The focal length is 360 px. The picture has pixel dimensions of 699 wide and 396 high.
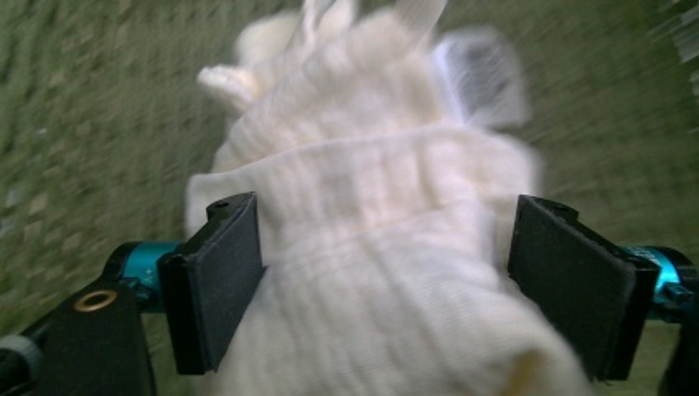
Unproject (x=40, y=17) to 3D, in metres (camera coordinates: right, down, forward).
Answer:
(-0.149, -0.087, 0.171)

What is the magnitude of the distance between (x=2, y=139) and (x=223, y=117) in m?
0.094

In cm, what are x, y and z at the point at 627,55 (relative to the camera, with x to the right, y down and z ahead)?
(13.4, -6.9, 17.2)

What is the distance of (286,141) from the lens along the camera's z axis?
14.3 cm

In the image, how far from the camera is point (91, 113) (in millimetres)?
158

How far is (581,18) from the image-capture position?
179 millimetres

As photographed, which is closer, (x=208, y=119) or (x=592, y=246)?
(x=592, y=246)

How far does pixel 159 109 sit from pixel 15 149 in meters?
0.062

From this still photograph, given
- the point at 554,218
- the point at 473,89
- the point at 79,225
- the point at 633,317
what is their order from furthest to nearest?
the point at 473,89 > the point at 79,225 > the point at 554,218 > the point at 633,317

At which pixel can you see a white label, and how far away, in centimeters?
(482,78), 16.9 centimeters

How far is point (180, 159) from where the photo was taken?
6.01 inches

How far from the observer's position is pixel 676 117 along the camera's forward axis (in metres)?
0.161

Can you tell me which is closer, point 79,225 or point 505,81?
point 79,225

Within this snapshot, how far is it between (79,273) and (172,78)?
0.298 feet

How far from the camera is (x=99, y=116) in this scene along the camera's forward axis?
157 mm

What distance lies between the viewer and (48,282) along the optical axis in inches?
5.40

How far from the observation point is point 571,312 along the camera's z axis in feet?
0.261

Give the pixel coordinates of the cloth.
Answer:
(371, 205)

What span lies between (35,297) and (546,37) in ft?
0.823
